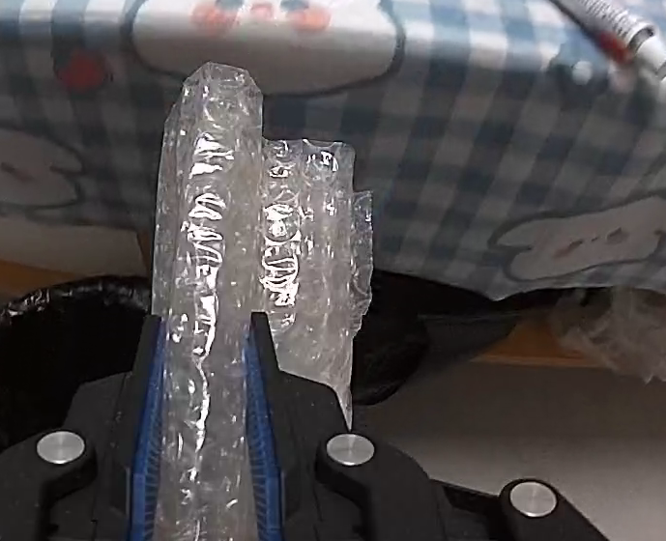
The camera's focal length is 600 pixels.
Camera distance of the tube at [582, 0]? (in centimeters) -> 21.6
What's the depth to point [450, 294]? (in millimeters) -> 434
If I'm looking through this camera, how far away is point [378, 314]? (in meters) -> 0.454
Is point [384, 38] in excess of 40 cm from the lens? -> no
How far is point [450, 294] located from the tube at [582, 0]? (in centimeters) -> 25.2
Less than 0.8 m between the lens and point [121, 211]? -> yes
